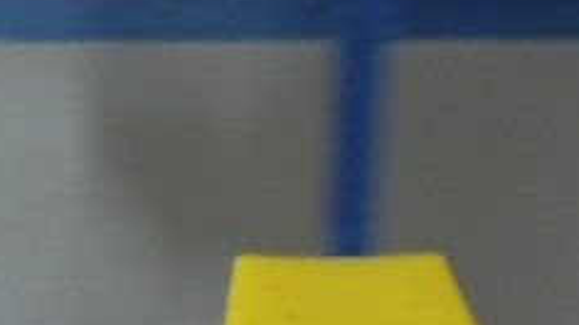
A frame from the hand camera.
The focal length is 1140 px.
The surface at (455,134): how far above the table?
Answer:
0.0 centimeters
